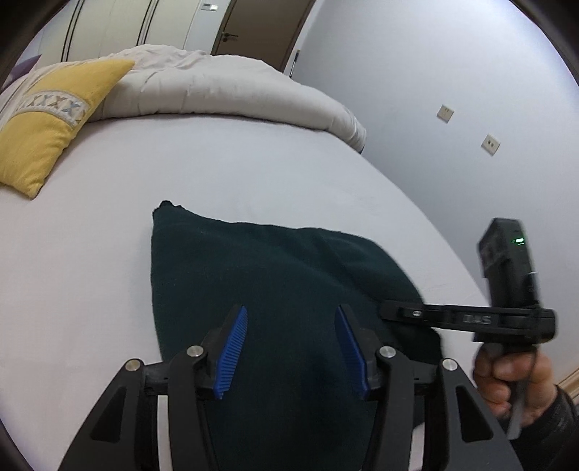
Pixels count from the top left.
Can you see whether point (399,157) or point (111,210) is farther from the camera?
Looks like point (399,157).

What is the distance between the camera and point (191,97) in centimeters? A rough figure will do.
About 44 centimeters.

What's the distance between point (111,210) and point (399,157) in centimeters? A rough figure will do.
Estimated: 142 centimeters.

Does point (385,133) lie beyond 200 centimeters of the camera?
No.

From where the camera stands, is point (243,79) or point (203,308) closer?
Point (203,308) is closest.

